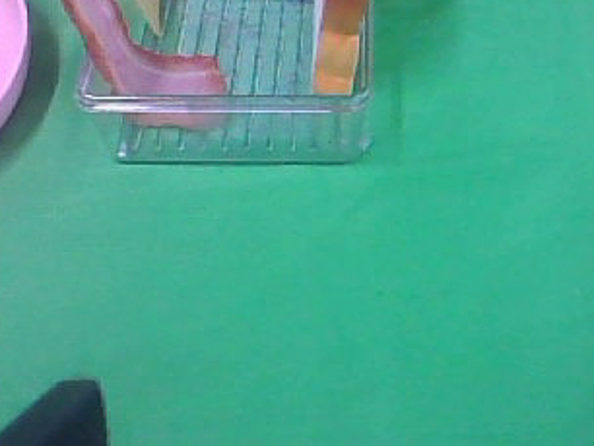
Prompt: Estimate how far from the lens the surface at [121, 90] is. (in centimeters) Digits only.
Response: 45.9

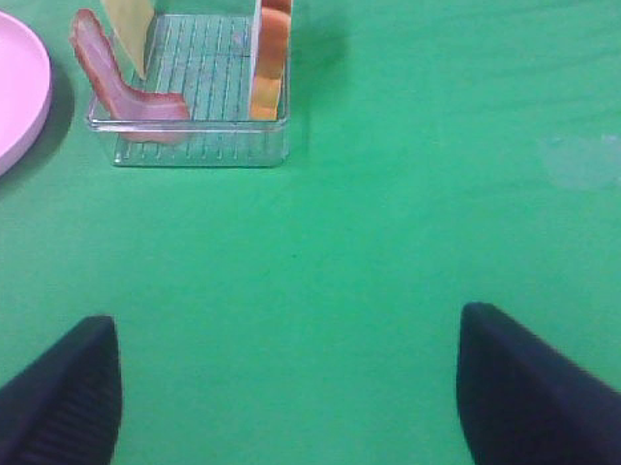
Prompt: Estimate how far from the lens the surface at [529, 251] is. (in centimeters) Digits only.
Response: 42.4

